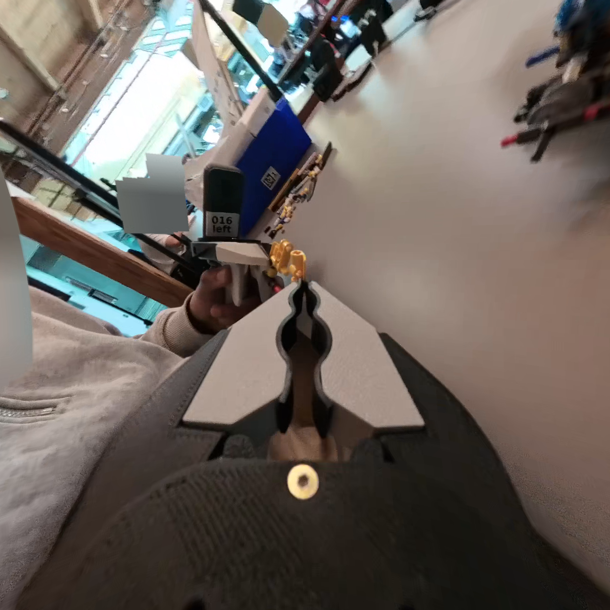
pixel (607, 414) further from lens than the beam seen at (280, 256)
No.
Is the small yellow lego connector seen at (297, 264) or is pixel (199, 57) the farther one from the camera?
Pixel (199, 57).
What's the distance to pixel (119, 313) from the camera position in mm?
3670 millimetres.
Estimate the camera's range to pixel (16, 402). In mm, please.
174 millimetres.
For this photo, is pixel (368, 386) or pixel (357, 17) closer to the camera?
Pixel (368, 386).
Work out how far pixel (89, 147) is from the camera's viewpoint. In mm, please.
4880 millimetres.
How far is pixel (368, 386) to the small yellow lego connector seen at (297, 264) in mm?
94 millimetres.
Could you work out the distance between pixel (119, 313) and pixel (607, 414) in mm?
4524 millimetres.
